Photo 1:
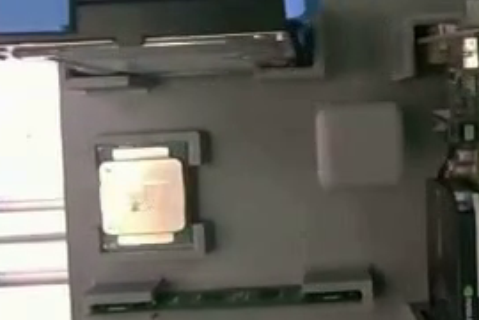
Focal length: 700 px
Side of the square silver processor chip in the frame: left.
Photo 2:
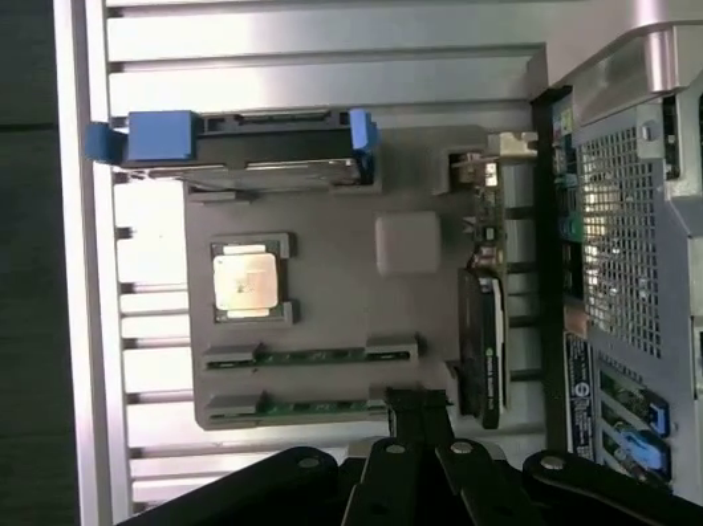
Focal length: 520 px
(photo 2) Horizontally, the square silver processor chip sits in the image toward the left.
